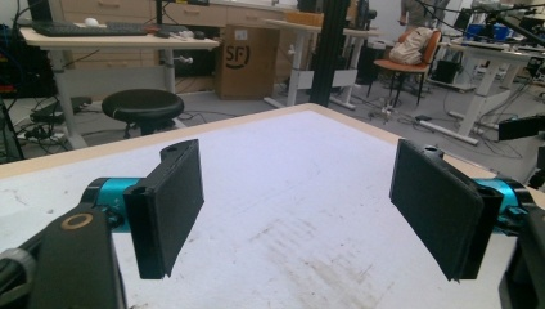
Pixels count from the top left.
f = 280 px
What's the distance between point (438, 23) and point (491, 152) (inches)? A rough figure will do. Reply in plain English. The distance of point (438, 23) from point (491, 152) is about 78 inches.
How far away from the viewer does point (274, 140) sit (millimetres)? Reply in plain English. The z-distance from the camera to point (274, 140) is 490 millimetres.
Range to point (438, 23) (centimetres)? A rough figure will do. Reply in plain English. The depth of point (438, 23) is 339 centimetres.
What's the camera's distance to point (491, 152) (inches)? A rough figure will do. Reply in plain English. Point (491, 152) lies at roughly 88 inches from the camera.
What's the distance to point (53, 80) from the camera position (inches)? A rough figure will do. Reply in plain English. Relative to the camera, point (53, 80) sits at a depth of 88 inches.
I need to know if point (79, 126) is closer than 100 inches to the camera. yes
